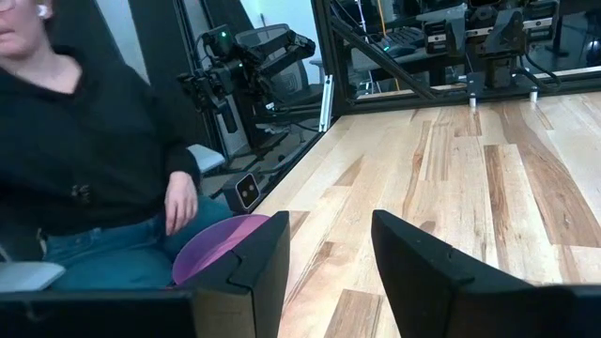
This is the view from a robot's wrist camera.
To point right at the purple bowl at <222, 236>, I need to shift 11.4 centimetres to the left and 14.7 centimetres down.
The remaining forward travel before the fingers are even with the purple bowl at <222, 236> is 22.0 centimetres.
